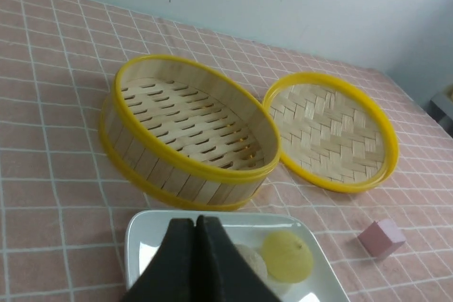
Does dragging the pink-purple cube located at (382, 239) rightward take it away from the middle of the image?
yes
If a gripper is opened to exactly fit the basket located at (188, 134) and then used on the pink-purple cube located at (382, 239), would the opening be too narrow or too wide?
too wide
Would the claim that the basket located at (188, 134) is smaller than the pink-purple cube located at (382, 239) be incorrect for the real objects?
yes
